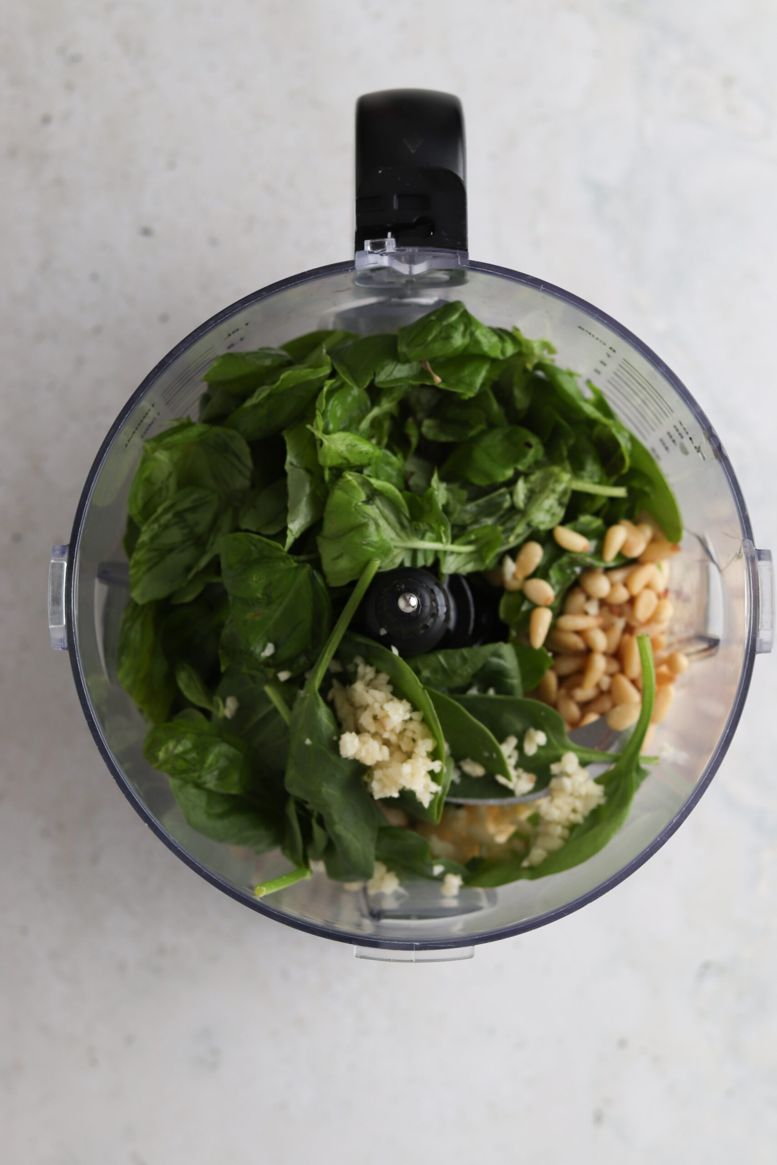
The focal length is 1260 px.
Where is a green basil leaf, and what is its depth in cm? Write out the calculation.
Pixel: (275, 602)
Edge pixels: (236, 534), (309, 666)
Size in the image = sqrt((309 - 236)^2 + (666 - 534)^2) = 151 px
Actual size: about 4.0 cm
Depth = focal length * actual size / size in the image = 1260 * 4.0 / 151 = 33.4 cm
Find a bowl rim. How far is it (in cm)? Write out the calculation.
Pixel: (354, 935)
Edge pixels: (70, 535), (736, 721)
Size in the image = sqrt((736 - 70)^2 + (721 - 535)^2) = 691 px
Actual size: about 19.3 cm
Depth = focal length * actual size / size in the image = 1260 * 19.3 / 691 = 35.2 cm
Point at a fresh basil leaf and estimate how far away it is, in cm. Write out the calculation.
Pixel: (416, 699)
Edge pixels: (374, 641), (439, 818)
Size in the image = sqrt((439 - 374)^2 + (818 - 641)^2) = 189 px
Actual size: about 5.0 cm
Depth = focal length * actual size / size in the image = 1260 * 5.0 / 189 = 33.3 cm
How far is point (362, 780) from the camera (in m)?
0.343
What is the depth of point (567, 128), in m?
0.426
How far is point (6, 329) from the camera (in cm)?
41.0
